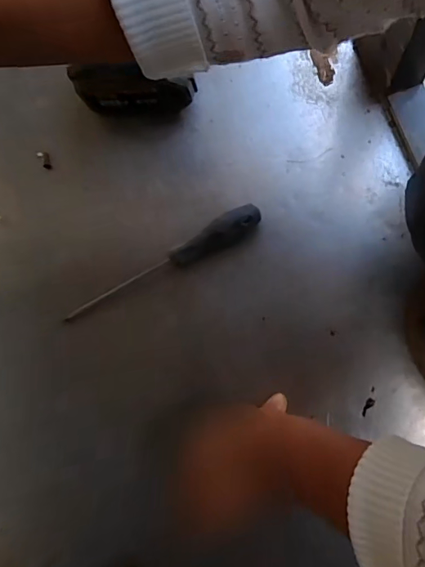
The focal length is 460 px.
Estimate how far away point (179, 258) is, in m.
0.44
